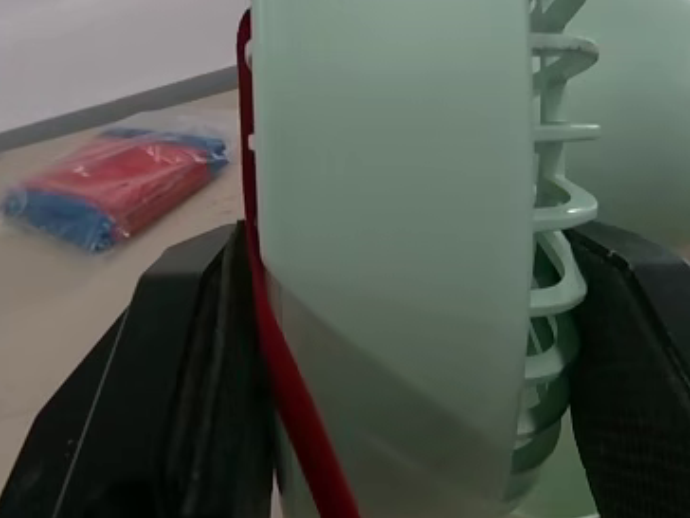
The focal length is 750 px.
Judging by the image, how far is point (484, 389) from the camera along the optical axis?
2.75 inches

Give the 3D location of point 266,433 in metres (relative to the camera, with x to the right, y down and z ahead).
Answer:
(-0.008, 0.017, 0.075)

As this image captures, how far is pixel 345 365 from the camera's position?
0.226ft

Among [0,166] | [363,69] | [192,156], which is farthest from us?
[0,166]

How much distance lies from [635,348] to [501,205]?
0.062 ft

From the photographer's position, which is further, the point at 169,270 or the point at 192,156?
the point at 192,156

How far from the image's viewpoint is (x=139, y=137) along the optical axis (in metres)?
0.557

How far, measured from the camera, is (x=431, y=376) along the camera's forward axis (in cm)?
6.9

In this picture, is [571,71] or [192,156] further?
[192,156]

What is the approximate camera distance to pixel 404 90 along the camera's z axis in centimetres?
6.4

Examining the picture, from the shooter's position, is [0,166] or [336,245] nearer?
[336,245]

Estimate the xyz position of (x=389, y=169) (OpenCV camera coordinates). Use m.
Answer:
(0.004, -0.008, 0.065)

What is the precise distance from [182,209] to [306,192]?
45.1 cm

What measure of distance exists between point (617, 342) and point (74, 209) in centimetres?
46.6

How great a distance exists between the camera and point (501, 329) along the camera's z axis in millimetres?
67

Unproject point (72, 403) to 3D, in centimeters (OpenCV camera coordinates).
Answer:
(-2.3, 1.2, 6.5)

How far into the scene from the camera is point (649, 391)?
6.7cm

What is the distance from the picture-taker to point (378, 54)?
0.211 ft

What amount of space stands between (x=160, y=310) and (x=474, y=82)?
0.034m

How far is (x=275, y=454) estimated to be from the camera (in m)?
0.076

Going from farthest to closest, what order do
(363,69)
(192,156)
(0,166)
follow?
(0,166) > (192,156) > (363,69)

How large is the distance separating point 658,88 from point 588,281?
0.047 metres
